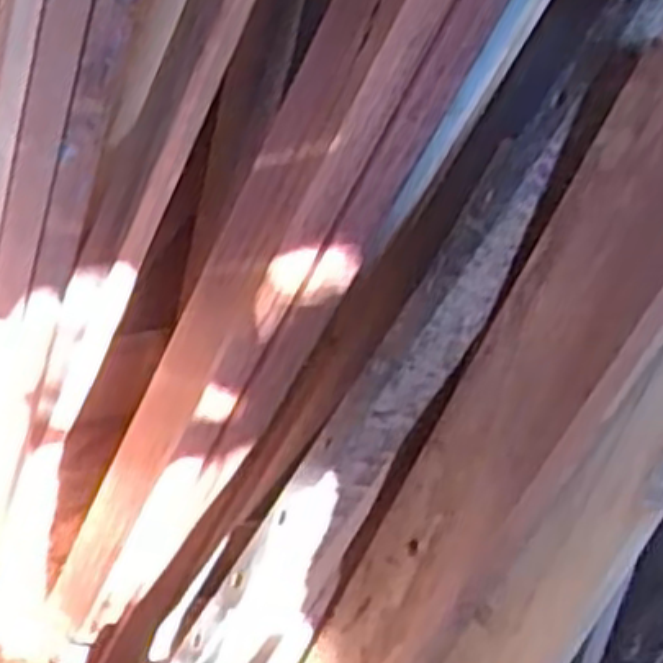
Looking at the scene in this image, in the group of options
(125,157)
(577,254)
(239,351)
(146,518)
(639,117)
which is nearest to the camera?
(639,117)

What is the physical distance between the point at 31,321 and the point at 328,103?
393 millimetres

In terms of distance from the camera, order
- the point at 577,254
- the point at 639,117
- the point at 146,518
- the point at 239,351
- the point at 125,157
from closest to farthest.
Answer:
the point at 639,117
the point at 577,254
the point at 239,351
the point at 146,518
the point at 125,157

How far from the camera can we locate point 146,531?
110.3cm

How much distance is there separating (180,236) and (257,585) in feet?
1.690

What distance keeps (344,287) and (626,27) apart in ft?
0.939

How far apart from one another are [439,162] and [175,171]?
260 mm

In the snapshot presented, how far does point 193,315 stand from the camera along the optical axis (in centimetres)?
103.3

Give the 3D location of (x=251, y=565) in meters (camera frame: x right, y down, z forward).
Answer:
(-0.068, 0.198, 0.949)

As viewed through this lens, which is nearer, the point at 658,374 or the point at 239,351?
the point at 658,374

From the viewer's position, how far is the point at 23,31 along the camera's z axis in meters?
0.921

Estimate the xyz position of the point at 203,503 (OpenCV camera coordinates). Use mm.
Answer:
(-124, 167, 1094)

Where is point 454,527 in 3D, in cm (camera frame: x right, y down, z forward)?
(10.0, 16.1, 92.9)

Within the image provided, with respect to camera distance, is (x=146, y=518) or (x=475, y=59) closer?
(x=475, y=59)

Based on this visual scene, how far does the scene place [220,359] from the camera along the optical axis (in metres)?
0.984

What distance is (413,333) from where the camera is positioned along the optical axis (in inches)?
34.45

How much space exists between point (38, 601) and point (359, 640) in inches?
19.53

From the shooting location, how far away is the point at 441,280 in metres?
0.866

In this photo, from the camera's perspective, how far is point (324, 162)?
0.892m

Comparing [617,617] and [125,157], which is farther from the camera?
[125,157]

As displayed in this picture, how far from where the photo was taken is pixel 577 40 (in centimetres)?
81.3

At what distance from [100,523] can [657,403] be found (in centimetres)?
62.0

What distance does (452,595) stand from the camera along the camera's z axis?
0.948 meters
